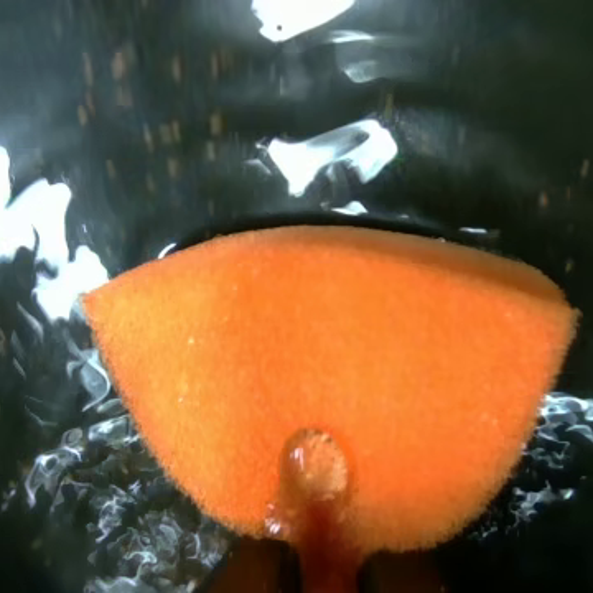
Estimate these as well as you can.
To aim at the orange sponge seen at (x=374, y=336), where should the TCP go, across and up or down? The move is 0.007 m right and 0.034 m up.
depth of the orange sponge It's about 0.075 m away.
